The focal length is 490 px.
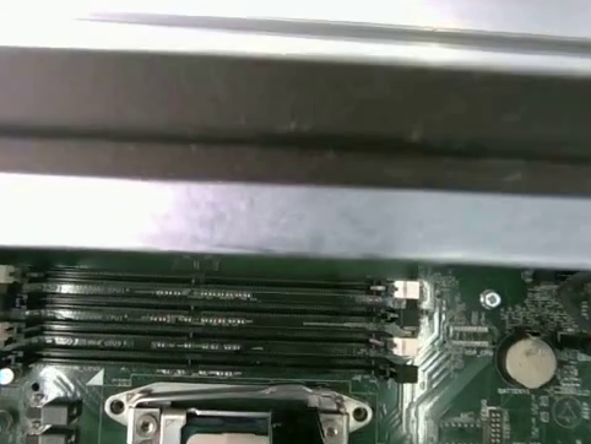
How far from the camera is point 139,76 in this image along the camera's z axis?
43 mm

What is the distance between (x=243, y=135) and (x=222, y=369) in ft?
0.51

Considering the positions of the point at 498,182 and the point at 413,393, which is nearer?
the point at 498,182

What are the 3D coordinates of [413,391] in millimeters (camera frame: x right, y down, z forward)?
(46, 67, 192)

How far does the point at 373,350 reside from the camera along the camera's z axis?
18.8 cm

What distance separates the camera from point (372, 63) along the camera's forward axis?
0.04 m

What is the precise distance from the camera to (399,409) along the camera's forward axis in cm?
19.1

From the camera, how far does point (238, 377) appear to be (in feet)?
0.60

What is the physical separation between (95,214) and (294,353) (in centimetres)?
15.4

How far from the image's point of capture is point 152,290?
184mm

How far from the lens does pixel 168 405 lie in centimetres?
17.8

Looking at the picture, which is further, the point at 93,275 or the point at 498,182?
the point at 93,275

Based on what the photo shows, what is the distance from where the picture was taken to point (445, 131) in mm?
45

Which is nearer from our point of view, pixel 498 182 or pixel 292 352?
pixel 498 182

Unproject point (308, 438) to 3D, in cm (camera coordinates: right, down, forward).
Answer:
(0.3, 5.8, 12.8)

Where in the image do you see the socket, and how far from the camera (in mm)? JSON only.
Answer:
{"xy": [155, 415], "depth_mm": 176}

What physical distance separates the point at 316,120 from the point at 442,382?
0.18m

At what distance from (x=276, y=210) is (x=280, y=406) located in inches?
6.10
